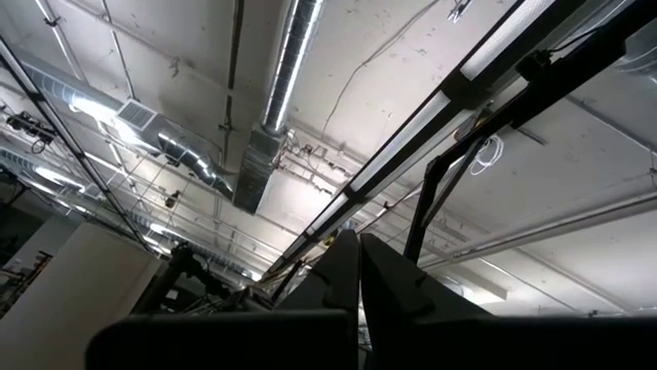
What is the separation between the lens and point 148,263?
58.3 cm

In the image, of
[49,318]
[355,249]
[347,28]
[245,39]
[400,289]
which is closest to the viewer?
[400,289]

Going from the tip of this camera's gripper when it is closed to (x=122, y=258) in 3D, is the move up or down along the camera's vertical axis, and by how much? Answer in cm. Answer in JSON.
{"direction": "down", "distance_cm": 9.8}

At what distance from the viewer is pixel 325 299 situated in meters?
0.06

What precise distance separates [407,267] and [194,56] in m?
2.19

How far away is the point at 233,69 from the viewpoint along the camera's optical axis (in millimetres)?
1915

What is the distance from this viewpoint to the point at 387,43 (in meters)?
1.40

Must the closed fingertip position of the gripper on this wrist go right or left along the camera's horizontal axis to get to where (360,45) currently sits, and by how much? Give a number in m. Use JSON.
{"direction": "right", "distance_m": 0.119}

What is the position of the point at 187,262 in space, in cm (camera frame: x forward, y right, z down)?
(110.1, -47.9, 24.8)

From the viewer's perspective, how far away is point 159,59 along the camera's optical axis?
2.07 m

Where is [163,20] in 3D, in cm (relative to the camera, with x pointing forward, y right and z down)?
(180.8, -92.1, -92.0)

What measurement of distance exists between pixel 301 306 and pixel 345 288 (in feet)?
0.04

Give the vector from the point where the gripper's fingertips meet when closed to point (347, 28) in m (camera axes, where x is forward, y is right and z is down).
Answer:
(1.310, 0.058, -0.702)

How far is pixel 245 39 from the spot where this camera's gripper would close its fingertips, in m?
1.84

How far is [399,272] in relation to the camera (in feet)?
0.25

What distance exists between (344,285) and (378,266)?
0.01m

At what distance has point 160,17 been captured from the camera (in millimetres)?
1804

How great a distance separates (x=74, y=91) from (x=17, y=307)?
2.64 meters

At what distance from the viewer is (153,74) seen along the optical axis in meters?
2.21

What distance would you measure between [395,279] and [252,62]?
1.94m

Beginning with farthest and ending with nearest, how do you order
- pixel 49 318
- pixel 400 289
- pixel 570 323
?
pixel 49 318
pixel 400 289
pixel 570 323

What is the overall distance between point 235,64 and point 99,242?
1.56 metres

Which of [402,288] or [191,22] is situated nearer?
[402,288]

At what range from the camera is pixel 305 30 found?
1.38m

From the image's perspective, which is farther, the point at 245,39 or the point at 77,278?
the point at 245,39

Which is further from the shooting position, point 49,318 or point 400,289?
point 49,318

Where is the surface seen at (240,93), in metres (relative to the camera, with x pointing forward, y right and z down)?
(2.070, -0.566, -0.590)
